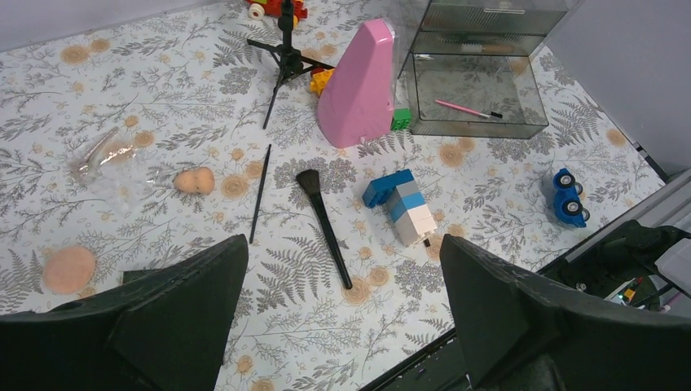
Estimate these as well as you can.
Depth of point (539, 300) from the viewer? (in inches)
It's roughly 3.0 inches from the lens.
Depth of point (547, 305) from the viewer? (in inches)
It's roughly 2.8 inches from the lens.
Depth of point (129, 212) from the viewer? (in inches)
It's roughly 19.4 inches from the lens.
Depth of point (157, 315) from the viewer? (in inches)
It's roughly 3.1 inches from the lens.
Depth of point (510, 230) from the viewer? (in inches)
It's roughly 22.8 inches from the lens.
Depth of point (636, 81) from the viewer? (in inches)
It's roughly 27.9 inches from the lens.
